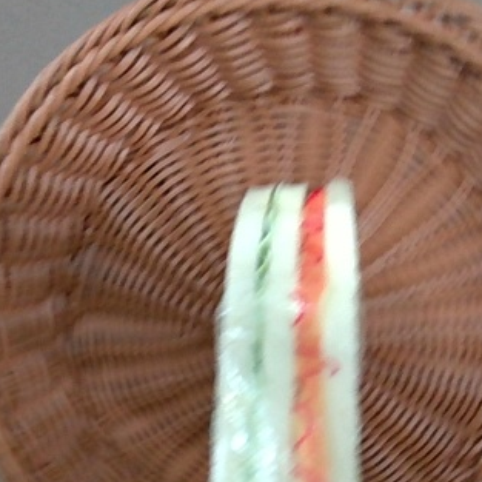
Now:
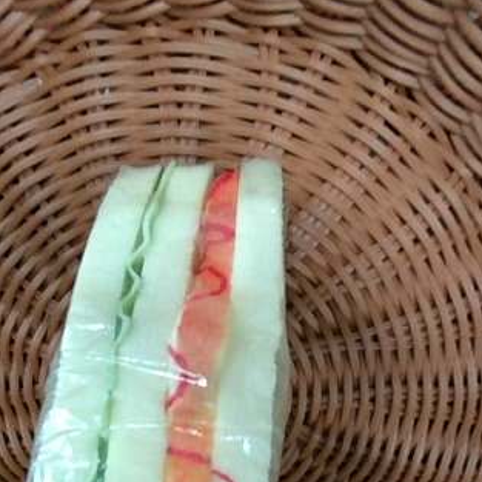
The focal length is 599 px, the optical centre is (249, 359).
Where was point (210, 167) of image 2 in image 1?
[304, 187]
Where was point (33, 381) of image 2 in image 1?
[177, 335]
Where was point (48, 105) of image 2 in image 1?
[193, 151]
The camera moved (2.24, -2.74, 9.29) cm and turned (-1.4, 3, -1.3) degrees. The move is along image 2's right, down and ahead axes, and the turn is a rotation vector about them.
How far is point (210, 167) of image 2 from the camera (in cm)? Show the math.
Same point in image 1: (304, 187)
Lens distortion: small
Without the rotation = (304, 187) rotated by (1.4, -3, 1.3) degrees = (277, 173)
Disparity in x = 277 - 210 = 67 px
Pixels from centre = 277 - 249 = 28 px
Depth = (focal length * move right - pixels from centre * move ahead) / disparity = (599 * 2.24 - 28 * 9.29) / 67 = (1341.76 - 260.12) / 67 = 1081.64 / 67 = 16.1 cm
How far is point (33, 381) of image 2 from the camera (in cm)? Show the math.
Same point in image 1: (177, 335)
Lens distortion: small
Without the rotation = (177, 335) rotated by (1.4, -3, 1.3) degrees = (146, 318)
Disparity in x = 146 - 33 = 113 px
Pixels from centre = 146 - 249 = -103 px
Depth = (focal length * move right - pixels from centre * move ahead) / disparity = (599 * 2.24 - (-103) * 9.29) / 113 = (1341.76 - (-956.87)) / 113 = 2298.63 / 113 = 20.3 cm
